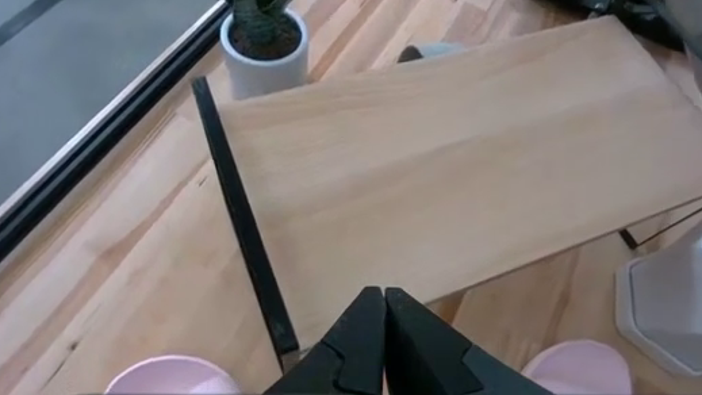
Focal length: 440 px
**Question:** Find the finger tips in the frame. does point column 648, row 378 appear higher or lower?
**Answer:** lower

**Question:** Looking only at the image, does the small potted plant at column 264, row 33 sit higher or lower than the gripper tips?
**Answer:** higher

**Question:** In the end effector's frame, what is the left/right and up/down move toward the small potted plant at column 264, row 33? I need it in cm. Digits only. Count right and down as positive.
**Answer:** [-10.0, -9.6]

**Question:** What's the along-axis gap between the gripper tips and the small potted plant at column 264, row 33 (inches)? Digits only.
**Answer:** 15.6

